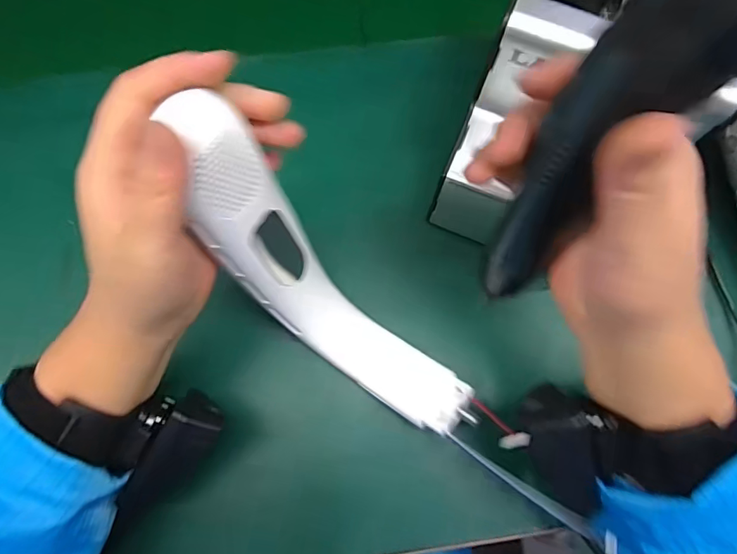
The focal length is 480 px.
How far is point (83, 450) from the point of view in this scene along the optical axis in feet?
0.79

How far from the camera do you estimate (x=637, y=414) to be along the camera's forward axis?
230 mm

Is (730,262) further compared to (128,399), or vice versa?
(730,262)

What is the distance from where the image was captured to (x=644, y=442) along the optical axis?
0.761 feet

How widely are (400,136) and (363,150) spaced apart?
3.2 centimetres

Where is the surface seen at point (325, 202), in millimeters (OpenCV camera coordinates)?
(-34, -60, 386)

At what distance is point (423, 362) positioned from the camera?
1.046ft

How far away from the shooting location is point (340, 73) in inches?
15.51

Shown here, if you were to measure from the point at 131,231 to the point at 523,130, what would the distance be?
0.549 ft

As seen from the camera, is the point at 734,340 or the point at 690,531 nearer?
the point at 690,531

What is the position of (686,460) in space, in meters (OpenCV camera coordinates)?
(0.148, 0.085, 0.222)

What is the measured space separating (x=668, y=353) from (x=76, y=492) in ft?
0.93

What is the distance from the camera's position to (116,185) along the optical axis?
0.20 meters

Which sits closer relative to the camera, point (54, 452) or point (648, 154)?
point (648, 154)

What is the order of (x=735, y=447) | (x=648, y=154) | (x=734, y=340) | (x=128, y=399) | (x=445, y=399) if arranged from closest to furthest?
(x=648, y=154) → (x=735, y=447) → (x=128, y=399) → (x=445, y=399) → (x=734, y=340)

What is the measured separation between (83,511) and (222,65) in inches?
8.84

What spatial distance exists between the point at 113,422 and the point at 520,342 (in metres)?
0.29

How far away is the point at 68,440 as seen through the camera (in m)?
0.23

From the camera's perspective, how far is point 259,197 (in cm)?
24.5

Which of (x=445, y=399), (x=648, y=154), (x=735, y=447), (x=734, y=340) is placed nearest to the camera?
(x=648, y=154)

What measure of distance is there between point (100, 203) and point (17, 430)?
117 mm

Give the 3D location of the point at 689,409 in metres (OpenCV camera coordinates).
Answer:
(0.145, 0.060, 0.217)

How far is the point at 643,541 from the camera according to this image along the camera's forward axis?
0.780 feet
